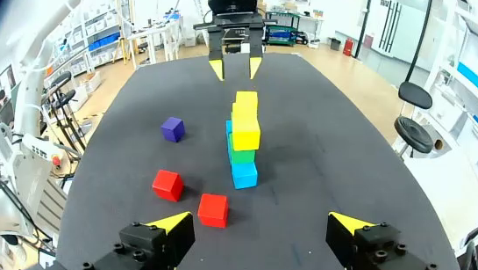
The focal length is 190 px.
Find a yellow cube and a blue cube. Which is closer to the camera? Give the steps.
Yellow cube: at (246, 134), depth ~ 20.6 cm
Blue cube: at (245, 173), depth ~ 23.9 cm
Depths: 20.6 < 23.9
Closer: yellow cube
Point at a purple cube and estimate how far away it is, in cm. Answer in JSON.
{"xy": [172, 127], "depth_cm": 28.4}
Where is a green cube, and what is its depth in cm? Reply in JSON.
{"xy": [240, 156], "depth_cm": 23.6}
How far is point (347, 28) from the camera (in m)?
3.643
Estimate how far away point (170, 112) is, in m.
0.363
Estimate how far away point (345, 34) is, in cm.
376.6
